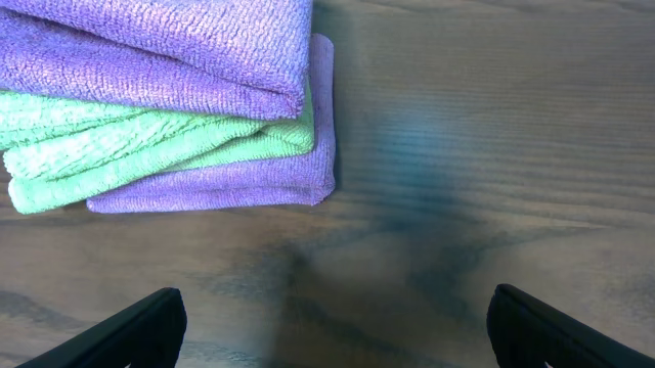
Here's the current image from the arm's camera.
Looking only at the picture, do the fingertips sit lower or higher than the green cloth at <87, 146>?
lower

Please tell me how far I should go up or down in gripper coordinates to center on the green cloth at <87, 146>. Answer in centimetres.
up: 2.2 centimetres

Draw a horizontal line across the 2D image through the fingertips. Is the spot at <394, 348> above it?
no

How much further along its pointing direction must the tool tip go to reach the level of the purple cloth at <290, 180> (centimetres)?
8.9 centimetres

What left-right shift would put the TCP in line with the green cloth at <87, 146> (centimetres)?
left: 11.0 centimetres

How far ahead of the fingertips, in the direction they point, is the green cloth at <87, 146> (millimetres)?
72 millimetres

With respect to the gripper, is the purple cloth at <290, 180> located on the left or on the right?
left

